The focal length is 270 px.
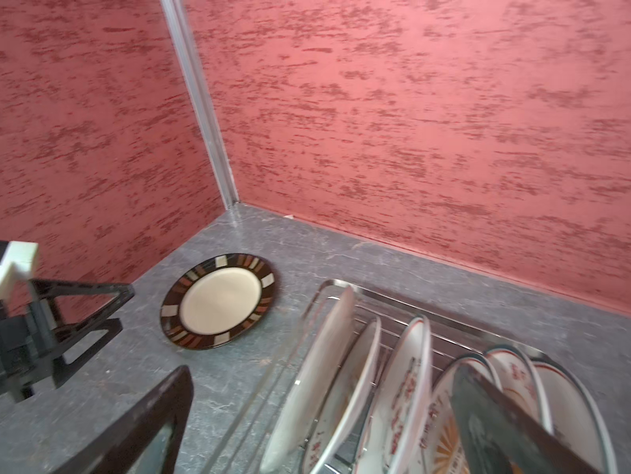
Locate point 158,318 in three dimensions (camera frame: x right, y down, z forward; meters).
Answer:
(-0.315, 0.152, 0.542)

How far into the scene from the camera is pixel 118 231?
624mm

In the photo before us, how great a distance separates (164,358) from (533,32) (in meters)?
0.728

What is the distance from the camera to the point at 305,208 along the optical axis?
29.64 inches

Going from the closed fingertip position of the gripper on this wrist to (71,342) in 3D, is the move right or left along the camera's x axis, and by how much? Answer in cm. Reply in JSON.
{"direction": "left", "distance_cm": 21.4}

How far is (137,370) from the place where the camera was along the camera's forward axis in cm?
46.5

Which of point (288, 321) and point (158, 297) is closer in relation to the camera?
point (288, 321)

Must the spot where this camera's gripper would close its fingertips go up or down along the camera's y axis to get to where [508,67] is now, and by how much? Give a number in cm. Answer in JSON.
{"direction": "up", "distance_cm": 27.7}

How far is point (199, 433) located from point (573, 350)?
58.5cm

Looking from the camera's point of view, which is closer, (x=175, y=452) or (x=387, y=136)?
(x=175, y=452)

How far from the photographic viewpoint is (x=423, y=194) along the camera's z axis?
21.61 inches

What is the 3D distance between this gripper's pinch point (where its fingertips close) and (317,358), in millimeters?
151

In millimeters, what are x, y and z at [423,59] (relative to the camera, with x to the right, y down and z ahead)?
(173, -267, 418)

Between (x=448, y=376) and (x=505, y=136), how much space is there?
35.5 centimetres

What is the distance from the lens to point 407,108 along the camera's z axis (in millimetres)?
470

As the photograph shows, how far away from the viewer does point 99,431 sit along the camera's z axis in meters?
0.400

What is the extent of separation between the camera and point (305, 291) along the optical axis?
1.843 feet

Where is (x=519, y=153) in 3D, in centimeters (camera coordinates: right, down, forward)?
(33.2, -12.7, 42.6)

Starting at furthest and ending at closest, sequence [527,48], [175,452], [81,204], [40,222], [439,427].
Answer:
[81,204] → [40,222] → [527,48] → [439,427] → [175,452]

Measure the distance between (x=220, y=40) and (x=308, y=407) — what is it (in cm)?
69.3

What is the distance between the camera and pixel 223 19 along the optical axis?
563 millimetres

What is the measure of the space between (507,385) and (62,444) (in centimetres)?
58.8

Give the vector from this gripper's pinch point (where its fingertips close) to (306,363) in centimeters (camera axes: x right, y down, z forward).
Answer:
(-0.7, 5.4, 13.8)

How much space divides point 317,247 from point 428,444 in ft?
1.374

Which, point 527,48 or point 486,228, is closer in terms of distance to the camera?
point 527,48

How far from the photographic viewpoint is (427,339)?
0.240m

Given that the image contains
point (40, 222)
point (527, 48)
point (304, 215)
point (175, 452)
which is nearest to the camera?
point (175, 452)
